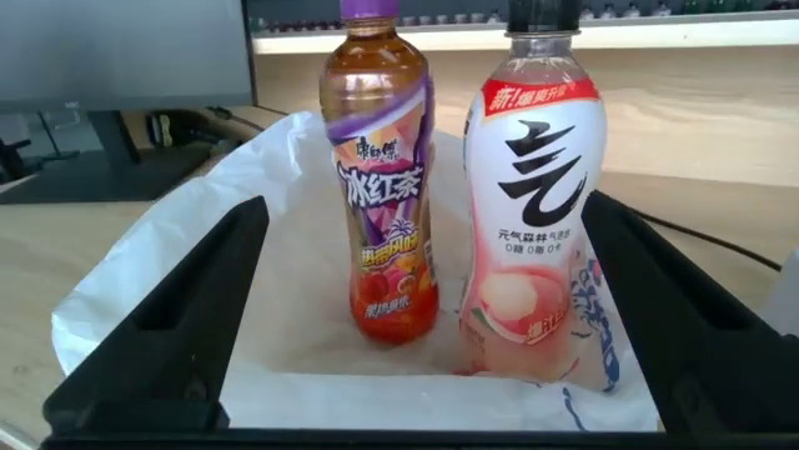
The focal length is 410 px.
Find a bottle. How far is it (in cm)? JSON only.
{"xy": [376, 85], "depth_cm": 20.6}
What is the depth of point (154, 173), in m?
0.605
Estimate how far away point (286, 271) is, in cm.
29.5
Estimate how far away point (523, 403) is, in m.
0.144
